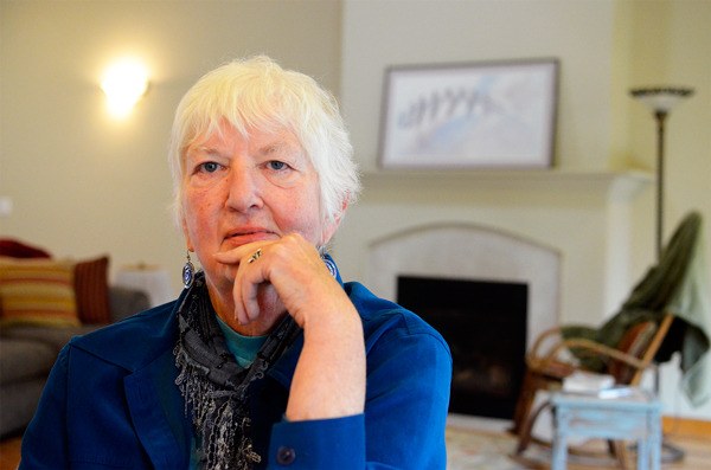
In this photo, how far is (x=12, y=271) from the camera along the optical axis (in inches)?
200

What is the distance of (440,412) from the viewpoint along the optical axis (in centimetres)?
101

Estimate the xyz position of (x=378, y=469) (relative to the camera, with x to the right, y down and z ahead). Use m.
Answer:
(0.02, 0.22, 0.93)

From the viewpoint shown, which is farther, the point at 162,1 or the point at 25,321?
the point at 162,1

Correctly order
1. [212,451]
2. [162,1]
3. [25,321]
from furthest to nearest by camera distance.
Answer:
[162,1] > [25,321] > [212,451]

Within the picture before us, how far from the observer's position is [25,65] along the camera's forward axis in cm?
713

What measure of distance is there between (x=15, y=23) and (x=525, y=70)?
392 centimetres

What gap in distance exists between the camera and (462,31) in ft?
18.1

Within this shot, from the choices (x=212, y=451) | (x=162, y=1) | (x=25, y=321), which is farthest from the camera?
(x=162, y=1)

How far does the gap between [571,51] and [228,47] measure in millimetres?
2302

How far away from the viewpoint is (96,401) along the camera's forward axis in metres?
1.08

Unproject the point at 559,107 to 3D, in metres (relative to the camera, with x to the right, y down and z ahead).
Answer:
(1.10, -0.69, 5.32)

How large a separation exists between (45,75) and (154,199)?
1320 millimetres

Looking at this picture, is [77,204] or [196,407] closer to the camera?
[196,407]

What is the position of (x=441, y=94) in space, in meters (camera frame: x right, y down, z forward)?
(0.48, -0.79, 5.48)

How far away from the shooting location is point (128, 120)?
6.73 metres

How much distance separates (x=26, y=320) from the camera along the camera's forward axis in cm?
502

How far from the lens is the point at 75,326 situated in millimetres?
5105

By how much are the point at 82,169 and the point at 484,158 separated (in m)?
3.05

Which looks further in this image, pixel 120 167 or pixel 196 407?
pixel 120 167

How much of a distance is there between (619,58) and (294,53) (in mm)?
2009

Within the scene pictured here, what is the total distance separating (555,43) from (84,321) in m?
2.94

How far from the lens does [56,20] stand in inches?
276
